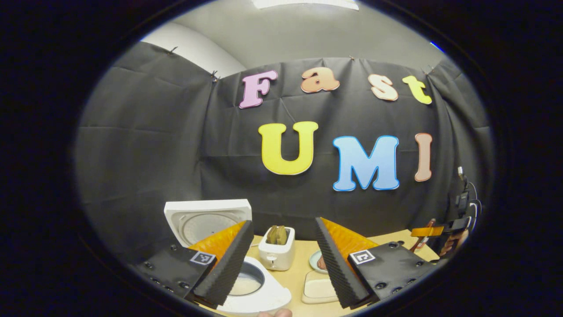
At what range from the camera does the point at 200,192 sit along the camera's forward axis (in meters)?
0.903

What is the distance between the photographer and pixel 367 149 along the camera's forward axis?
639 millimetres

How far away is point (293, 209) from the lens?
75.3 cm

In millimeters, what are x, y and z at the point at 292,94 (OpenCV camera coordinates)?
(62, -482, 812)

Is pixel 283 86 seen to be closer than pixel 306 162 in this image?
No

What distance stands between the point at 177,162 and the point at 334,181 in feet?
3.223

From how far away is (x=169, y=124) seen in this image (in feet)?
2.253

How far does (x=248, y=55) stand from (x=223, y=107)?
2101 mm

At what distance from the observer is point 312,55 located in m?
1.827

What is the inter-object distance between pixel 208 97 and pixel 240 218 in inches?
46.01

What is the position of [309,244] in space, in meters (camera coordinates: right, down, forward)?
(0.163, 0.569, 0.694)

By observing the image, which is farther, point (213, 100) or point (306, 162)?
point (213, 100)

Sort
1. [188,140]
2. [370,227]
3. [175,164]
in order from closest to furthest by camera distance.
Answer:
[370,227]
[175,164]
[188,140]

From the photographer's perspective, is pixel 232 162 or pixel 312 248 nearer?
pixel 312 248

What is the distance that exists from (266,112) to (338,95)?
18.32 inches

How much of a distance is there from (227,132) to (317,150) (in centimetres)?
62.6

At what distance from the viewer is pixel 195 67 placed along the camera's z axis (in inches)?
30.69

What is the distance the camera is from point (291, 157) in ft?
2.545

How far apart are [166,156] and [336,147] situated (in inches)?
40.26

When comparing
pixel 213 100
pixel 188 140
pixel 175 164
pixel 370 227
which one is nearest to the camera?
pixel 370 227

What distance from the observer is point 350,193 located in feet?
2.158

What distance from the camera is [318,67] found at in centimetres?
76.4

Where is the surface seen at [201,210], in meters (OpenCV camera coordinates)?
(-0.208, 0.145, 0.297)
